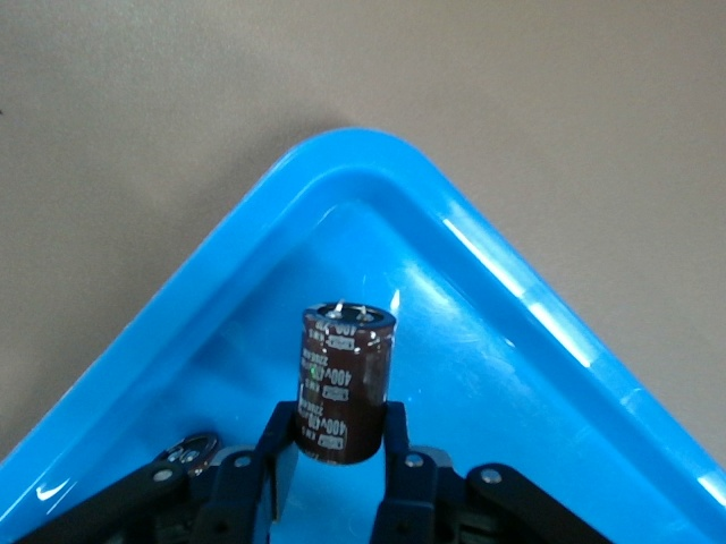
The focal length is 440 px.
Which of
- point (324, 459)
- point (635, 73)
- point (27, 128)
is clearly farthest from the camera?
point (635, 73)

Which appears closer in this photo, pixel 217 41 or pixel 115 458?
pixel 217 41

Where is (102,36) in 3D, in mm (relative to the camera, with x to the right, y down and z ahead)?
(-95, -86, 157)

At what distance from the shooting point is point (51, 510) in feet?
0.582

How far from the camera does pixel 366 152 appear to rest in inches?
5.70

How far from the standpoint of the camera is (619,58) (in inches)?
7.03

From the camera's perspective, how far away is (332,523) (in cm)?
20.2

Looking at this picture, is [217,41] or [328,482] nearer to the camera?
[217,41]

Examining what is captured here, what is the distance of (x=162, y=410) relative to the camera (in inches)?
7.13

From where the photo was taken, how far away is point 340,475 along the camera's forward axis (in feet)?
0.647

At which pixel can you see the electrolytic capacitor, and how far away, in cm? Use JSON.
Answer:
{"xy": [344, 379], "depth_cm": 13.1}

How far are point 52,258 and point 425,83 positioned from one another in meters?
0.161

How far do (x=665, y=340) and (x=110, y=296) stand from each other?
0.806 ft

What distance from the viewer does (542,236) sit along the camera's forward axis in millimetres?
189

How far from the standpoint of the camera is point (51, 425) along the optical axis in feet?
0.488

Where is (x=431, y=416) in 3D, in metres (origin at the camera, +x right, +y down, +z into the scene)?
(0.029, 0.063, 0.197)

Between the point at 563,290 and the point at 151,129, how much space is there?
0.597ft

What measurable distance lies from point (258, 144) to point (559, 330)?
0.134 metres
